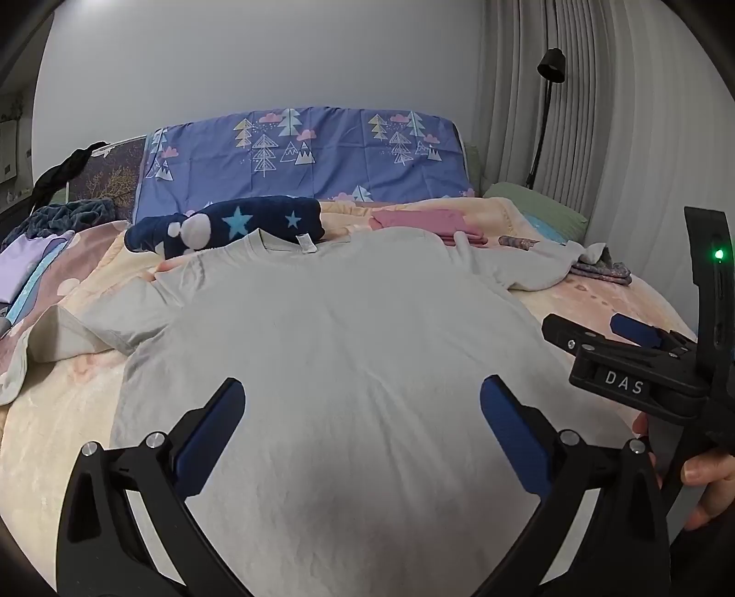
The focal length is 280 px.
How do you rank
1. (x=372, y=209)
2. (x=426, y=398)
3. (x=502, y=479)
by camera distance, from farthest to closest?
(x=372, y=209) > (x=426, y=398) > (x=502, y=479)

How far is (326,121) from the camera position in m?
1.016

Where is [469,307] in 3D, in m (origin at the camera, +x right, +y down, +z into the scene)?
(0.126, 0.010, 0.322)

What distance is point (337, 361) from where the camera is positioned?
0.244 meters

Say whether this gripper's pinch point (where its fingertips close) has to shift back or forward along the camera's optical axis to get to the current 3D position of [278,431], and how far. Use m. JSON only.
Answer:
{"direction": "forward", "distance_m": 0.048}

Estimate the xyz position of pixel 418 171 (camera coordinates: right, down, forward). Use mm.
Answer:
(239, -562, 1142)

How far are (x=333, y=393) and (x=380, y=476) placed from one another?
0.078m

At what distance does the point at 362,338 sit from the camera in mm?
273

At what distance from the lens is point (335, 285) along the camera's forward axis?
34.8cm

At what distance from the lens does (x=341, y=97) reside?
3.546 ft

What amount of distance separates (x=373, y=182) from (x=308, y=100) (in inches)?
20.16

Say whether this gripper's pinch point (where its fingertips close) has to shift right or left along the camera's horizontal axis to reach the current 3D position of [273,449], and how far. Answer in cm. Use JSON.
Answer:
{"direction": "left", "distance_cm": 6.1}

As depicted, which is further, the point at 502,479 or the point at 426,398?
the point at 426,398

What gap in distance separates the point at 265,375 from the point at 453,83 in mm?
1767

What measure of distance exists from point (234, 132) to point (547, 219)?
1285mm

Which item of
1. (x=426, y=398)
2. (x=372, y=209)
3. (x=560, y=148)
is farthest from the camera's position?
(x=560, y=148)

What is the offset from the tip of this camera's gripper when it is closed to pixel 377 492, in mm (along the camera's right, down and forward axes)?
(9, 85, 15)

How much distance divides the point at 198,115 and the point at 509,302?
4.343 ft

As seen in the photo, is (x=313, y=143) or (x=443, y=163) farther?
(x=443, y=163)

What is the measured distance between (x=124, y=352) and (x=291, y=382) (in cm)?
18.9

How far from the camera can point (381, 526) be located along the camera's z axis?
126mm

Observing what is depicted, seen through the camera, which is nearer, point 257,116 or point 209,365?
point 209,365

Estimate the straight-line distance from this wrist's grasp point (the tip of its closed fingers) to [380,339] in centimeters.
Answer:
14.3

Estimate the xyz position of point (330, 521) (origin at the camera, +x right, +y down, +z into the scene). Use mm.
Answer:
(-20, 130, 127)

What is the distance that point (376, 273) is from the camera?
379mm

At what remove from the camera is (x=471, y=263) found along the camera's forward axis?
39.9cm

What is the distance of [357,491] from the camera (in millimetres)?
146
